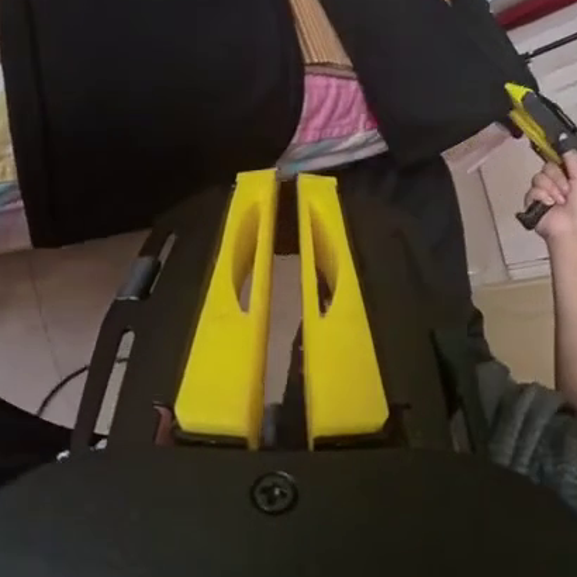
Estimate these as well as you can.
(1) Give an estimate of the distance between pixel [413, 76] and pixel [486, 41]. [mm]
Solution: I get 459mm.
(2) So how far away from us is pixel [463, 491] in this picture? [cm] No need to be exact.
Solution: Roughly 5cm.
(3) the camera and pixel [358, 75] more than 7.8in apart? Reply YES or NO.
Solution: YES
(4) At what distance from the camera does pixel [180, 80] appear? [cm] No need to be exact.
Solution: I'd say 25cm.
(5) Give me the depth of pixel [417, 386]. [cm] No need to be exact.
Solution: 7cm or so.
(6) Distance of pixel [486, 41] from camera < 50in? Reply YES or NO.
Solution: YES
